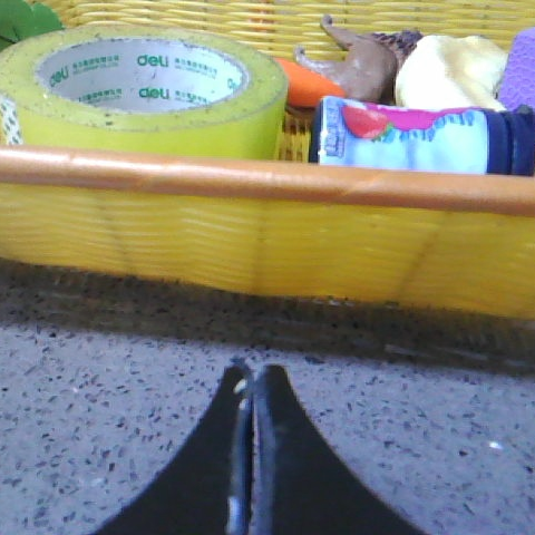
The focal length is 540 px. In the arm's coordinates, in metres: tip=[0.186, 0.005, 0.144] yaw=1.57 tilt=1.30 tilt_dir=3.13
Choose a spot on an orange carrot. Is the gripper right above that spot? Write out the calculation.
Orange carrot: at (311, 81)
Spot straight below the gripper: (251, 501)
Offset right in the image ≈ 0.034 m
Offset up in the image ≈ 0.206 m
Image right, in the arm's axes = (cos(yaw), sin(yaw)) = (cos(1.57), sin(1.57)) = (0.001, 1.000)
Image up, in the arm's axes = (-sin(yaw), cos(yaw)) = (-1.000, 0.001)
Move = offset right × image right + offset up × image up = 0.034 × (0.001, 1.000) + 0.206 × (-1.000, 0.001) = (-0.206, 0.034) m
New position = tip + move = (0.186, 0.005) + (-0.206, 0.034) = (-0.020, 0.039) m
Distance to move = √((-0.206)² + 0.034²) = 0.209 m
Lined up (within 0.02 m)? 0.209 ≥ 0.02, so no
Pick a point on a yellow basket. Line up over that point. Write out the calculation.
Yellow basket: at (260, 241)
Spot straight below the gripper: (251, 501)
Offset right in the image ≈ 0.002 m
Offset up in the image ≈ 0.048 m
Image right, in the arm's axes = (cos(yaw), sin(yaw)) = (cos(1.57), sin(1.57)) = (0.001, 1.000)
Image up, in the arm's axes = (-sin(yaw), cos(yaw)) = (-1.000, 0.001)
Move = offset right × image right + offset up × image up = 0.002 × (0.001, 1.000) + 0.048 × (-1.000, 0.001) = (-0.048, 0.002) m
New position = tip + move = (0.186, 0.005) + (-0.048, 0.002) = (0.138, 0.007) m
Distance to move = √((-0.048)² + 0.002²) = 0.048 m
Lined up before moving (within 0.02 m)? 0.048 ≥ 0.02, so no
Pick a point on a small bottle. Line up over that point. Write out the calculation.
Small bottle: at (427, 136)
Spot straight below the gripper: (251, 501)
Offset right in the image ≈ 0.065 m
Offset up in the image ≈ 0.109 m
Image right, in the arm's axes = (cos(yaw), sin(yaw)) = (cos(1.57), sin(1.57)) = (0.001, 1.000)
Image up, in the arm's axes = (-sin(yaw), cos(yaw)) = (-1.000, 0.001)
Move = offset right × image right + offset up × image up = 0.065 × (0.001, 1.000) + 0.109 × (-1.000, 0.001) = (-0.109, 0.065) m
New position = tip + move = (0.186, 0.005) + (-0.109, 0.065) = (0.077, 0.070) m
Distance to move = √((-0.109)² + 0.065²) = 0.127 m
Lined up before moving (within 0.02 m)? 0.127 ≥ 0.02, so no
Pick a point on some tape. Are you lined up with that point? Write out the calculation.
Tape: at (137, 95)
Spot straight below the gripper: (251, 501)
Offset right in the image ≈ -0.051 m
Offset up in the image ≈ 0.177 m
Image right, in the arm's axes = (cos(yaw), sin(yaw)) = (cos(1.57), sin(1.57)) = (0.001, 1.000)
Image up, in the arm's axes = (-sin(yaw), cos(yaw)) = (-1.000, 0.001)
Move = offset right × image right + offset up × image up = -0.051 × (0.001, 1.000) + 0.177 × (-1.000, 0.001) = (-0.177, -0.051) m
New position = tip + move = (0.186, 0.005) + (-0.177, -0.051) = (0.009, -0.046) m
Distance to move = √((-0.177)² + (-0.051)²) = 0.184 m
Lined up (within 0.02 m)? 0.184 ≥ 0.02, so no
